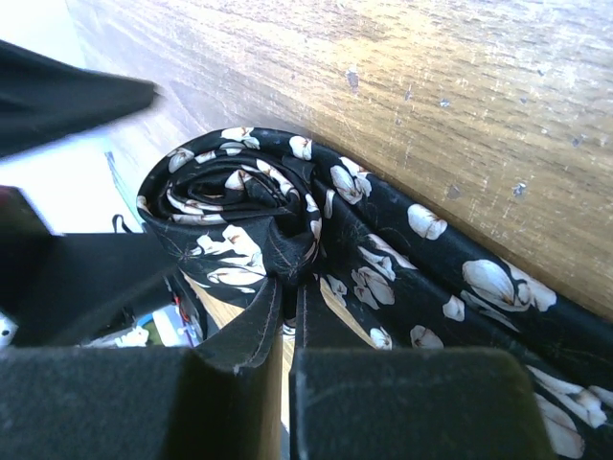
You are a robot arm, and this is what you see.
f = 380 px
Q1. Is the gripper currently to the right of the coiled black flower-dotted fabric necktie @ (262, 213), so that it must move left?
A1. Yes

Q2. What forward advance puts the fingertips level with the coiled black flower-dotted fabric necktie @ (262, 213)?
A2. Estimated 10 millimeters.

